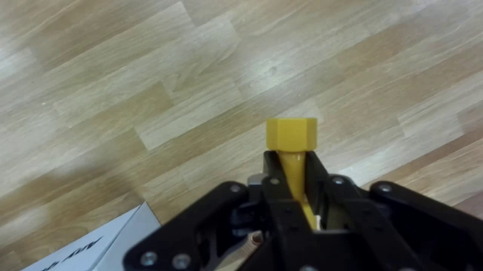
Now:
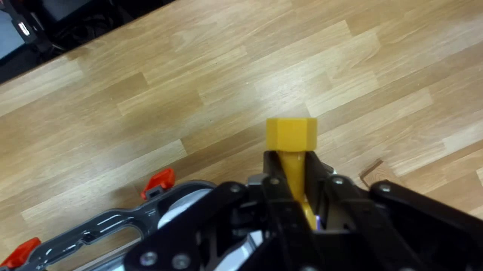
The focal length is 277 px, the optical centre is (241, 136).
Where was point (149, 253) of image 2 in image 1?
on the gripper
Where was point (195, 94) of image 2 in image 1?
out of view
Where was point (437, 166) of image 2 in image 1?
hidden
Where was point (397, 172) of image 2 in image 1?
hidden
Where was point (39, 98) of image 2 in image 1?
out of view
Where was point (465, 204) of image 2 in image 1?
hidden
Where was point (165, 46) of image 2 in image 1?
out of view
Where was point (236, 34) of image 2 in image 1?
[15, 30]
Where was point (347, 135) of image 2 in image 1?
[204, 171]
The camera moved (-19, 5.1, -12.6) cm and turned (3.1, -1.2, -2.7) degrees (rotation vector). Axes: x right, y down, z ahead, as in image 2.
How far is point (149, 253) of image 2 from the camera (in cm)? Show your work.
In image 1: it moves with the camera, so can't triangulate
Depth ≈ 8.4 cm
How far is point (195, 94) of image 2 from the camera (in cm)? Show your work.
In image 1: out of view, so can't triangulate
Depth ≈ 39.7 cm
